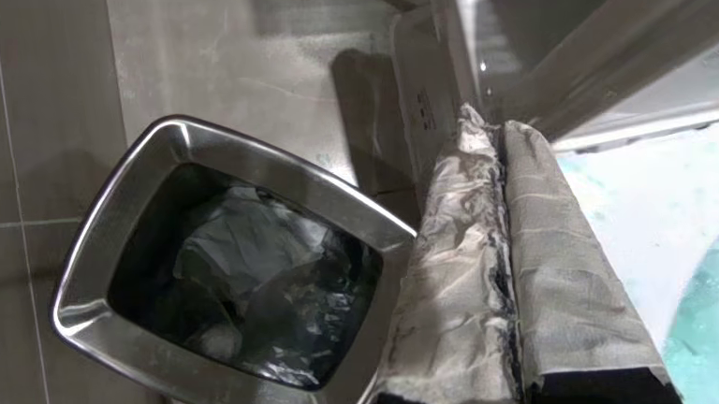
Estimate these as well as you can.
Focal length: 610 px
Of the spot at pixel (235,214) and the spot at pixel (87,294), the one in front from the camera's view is the spot at pixel (87,294).
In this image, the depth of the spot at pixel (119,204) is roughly 42cm.
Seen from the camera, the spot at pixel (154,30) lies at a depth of 75cm.
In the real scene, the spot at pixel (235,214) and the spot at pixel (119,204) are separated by 11cm, point to point.
